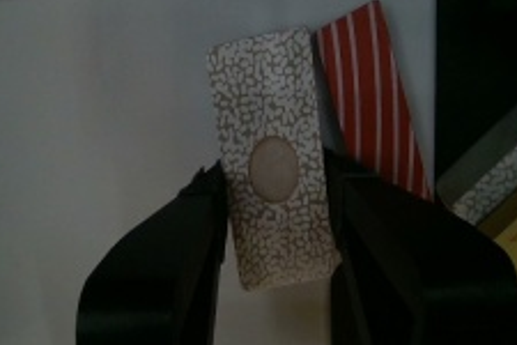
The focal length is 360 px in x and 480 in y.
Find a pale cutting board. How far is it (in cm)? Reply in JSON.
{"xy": [102, 90], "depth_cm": 16.3}
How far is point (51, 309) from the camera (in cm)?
18.7
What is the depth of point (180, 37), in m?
0.153
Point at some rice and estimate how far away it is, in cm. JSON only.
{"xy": [269, 182], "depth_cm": 12.9}
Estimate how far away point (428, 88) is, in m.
0.140
